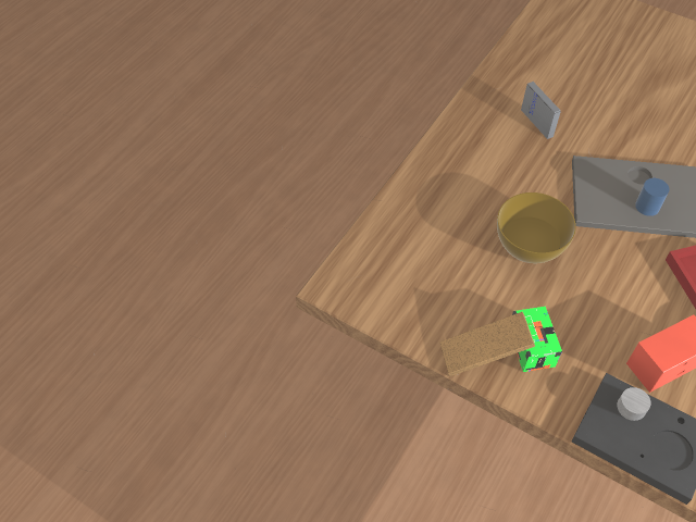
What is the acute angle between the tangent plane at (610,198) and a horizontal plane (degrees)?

0

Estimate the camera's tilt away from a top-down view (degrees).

35

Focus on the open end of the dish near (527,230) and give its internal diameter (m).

0.093

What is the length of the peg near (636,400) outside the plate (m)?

0.017

